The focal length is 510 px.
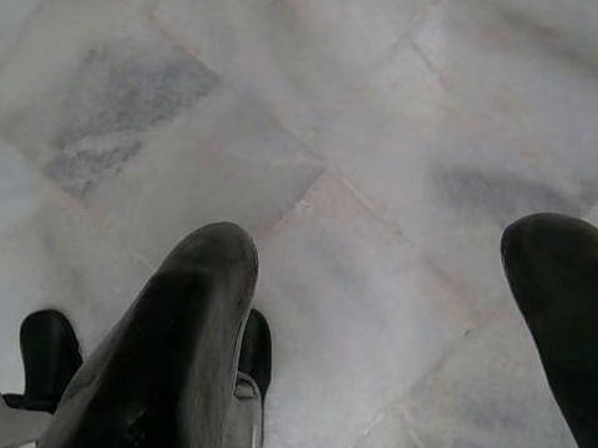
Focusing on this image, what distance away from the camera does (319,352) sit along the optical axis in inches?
25.13

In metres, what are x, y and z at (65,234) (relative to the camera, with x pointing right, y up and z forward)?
(-0.303, -0.014, 0.654)

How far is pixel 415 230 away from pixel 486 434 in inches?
10.67

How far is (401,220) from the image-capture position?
64.1cm

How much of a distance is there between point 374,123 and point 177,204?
0.897ft

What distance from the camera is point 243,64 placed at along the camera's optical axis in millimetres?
653

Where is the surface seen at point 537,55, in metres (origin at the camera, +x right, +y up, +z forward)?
(0.310, 0.219, 0.649)

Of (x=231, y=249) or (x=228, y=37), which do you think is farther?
(x=228, y=37)

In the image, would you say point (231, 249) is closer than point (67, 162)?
Yes

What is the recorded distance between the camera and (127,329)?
6.4cm

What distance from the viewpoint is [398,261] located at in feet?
2.102

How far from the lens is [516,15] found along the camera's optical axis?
2.136 ft

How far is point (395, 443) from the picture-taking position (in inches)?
24.94

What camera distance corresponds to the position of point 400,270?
2.101 feet

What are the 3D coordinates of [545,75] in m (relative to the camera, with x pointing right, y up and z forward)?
(0.319, 0.193, 0.648)

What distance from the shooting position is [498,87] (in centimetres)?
64.7

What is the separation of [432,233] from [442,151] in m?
0.106

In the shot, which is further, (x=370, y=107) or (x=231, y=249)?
(x=370, y=107)

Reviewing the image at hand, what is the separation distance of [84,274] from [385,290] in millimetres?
388

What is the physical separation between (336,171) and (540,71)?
0.965 feet

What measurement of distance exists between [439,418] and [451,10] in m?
0.524
